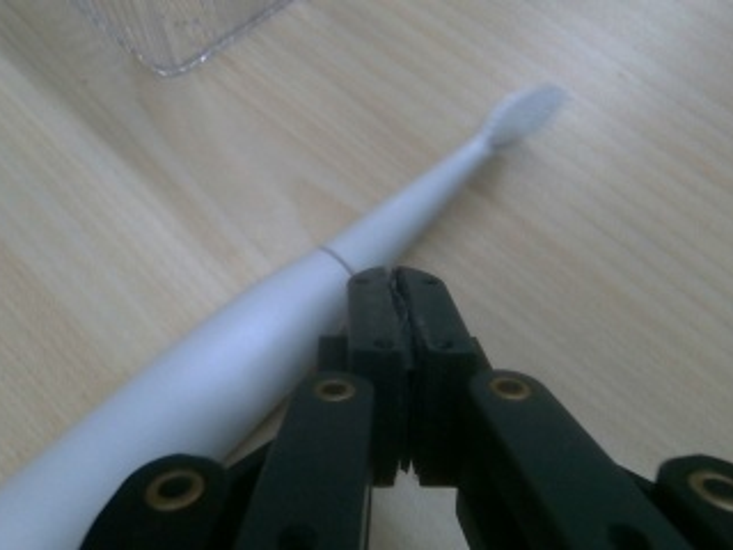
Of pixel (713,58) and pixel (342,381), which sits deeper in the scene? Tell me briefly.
pixel (713,58)
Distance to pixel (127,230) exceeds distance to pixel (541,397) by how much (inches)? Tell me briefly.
That's about 2.4 inches.
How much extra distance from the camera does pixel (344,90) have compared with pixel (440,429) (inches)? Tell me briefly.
Approximately 3.2 inches.
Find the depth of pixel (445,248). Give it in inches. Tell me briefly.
About 5.4 inches from the camera.
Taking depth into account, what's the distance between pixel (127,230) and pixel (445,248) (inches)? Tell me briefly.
Close to 3.4 inches.
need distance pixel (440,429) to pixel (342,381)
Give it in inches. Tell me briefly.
Around 0.7 inches, point to point.
